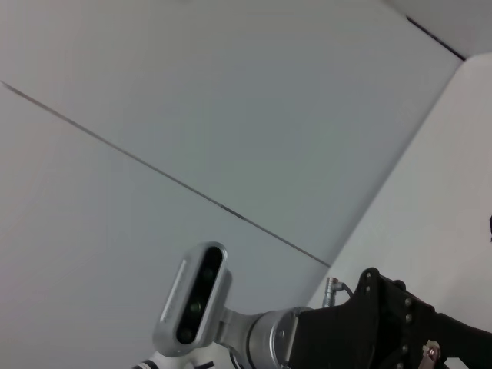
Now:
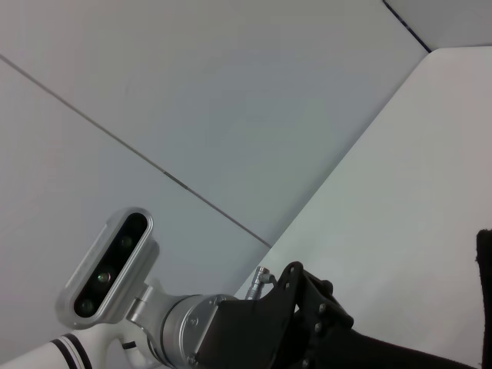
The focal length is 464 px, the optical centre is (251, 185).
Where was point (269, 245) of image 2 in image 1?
[328, 265]
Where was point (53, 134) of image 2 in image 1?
[120, 182]
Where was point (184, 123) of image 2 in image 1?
[235, 157]
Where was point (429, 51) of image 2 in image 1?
[463, 59]
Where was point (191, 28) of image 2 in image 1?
[232, 71]
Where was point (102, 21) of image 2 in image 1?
[154, 76]
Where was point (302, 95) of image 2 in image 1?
[343, 118]
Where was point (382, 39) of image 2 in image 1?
[415, 55]
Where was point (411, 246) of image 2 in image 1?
[467, 250]
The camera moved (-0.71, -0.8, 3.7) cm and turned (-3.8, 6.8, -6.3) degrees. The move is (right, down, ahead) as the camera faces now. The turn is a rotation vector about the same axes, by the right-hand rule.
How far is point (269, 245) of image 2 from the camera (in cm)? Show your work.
Match in image 1: (328, 265)
Lens distortion: small
Without the rotation = (328, 265) rotated by (3.8, -6.8, 6.3) degrees = (265, 238)
Disparity in y = 238 - 245 = -7 px, too small to triangulate
Depth by eye: about 75.3 cm
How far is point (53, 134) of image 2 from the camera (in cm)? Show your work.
Match in image 1: (120, 182)
Lens distortion: small
Without the rotation = (120, 182) rotated by (3.8, -6.8, 6.3) degrees = (61, 132)
Disparity in x = 61 - 53 = 8 px, too small to triangulate
Depth by eye: about 61.9 cm
